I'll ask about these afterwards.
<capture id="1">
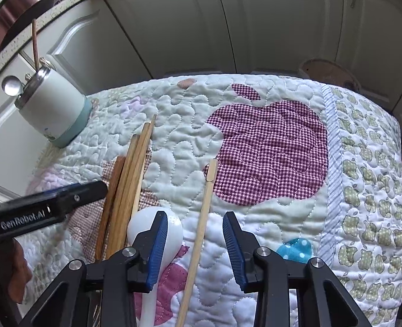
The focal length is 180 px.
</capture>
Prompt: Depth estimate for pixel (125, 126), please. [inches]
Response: 8.6 inches

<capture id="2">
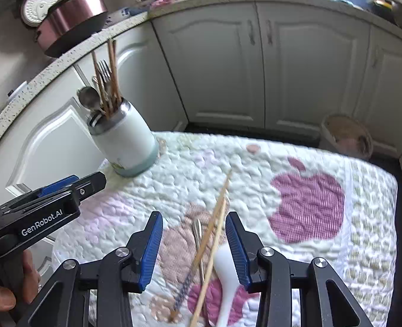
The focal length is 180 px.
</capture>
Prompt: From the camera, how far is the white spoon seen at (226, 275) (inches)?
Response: 7.6 inches

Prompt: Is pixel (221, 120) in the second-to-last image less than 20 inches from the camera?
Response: Yep

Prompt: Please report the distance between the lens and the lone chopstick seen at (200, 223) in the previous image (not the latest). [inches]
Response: 5.7 inches

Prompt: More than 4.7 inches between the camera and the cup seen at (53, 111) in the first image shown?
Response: Yep

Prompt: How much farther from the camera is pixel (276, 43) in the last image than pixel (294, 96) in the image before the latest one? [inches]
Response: 15.0 inches

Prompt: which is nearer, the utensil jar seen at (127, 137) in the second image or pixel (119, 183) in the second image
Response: The utensil jar seen at (127, 137) in the second image

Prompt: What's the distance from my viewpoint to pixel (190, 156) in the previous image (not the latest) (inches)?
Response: 7.0 inches

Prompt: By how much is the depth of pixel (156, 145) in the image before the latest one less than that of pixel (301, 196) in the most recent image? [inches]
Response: 1.6 inches

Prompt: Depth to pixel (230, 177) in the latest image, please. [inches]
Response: 11.2 inches

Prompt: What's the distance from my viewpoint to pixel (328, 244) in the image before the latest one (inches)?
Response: 4.3 inches

